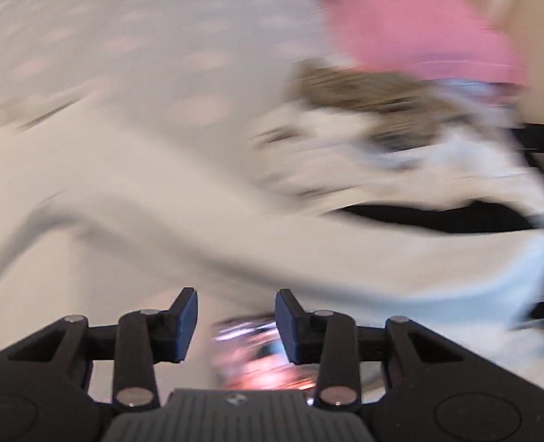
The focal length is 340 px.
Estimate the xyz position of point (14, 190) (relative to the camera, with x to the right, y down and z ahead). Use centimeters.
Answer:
(-29.9, -3.4, 32.0)

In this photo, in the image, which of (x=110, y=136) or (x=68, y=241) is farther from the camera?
(x=110, y=136)

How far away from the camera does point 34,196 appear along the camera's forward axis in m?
0.323

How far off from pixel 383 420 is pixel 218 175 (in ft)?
1.172

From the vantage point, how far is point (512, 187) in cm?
30.9

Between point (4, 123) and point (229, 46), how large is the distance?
411mm

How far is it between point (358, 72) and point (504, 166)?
270 mm

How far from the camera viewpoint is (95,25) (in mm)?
574

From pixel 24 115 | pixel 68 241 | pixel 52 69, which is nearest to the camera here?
pixel 68 241

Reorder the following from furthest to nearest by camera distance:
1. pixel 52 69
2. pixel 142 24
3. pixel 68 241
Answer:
pixel 142 24
pixel 52 69
pixel 68 241

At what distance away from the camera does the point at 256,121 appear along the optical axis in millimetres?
417

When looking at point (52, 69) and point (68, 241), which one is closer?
point (68, 241)

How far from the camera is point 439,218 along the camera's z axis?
0.290m

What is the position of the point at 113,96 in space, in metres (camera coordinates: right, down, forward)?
(-0.229, -0.182, 0.442)

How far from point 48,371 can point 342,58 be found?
2.279 feet

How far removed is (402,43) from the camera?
1.943 ft

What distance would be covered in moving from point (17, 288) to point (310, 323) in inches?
11.92

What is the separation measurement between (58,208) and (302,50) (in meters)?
0.523

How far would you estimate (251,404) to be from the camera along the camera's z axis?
5.5 centimetres

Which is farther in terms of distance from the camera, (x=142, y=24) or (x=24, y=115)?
(x=142, y=24)

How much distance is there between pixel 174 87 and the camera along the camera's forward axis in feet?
1.554

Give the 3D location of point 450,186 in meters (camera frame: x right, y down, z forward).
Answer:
(0.186, -0.035, 0.324)

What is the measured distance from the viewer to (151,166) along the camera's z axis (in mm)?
378
